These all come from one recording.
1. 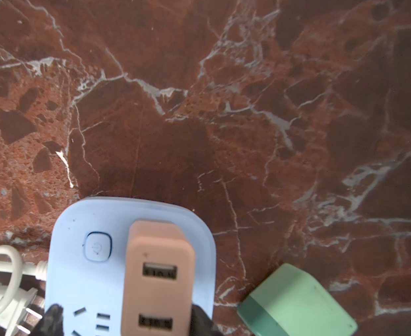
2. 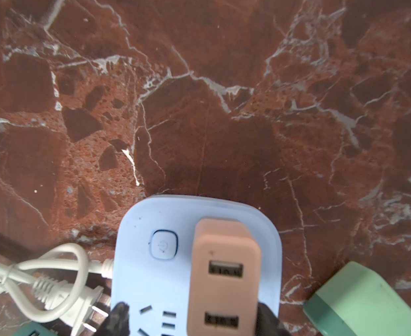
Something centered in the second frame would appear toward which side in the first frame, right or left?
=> left
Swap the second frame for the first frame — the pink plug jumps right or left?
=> left
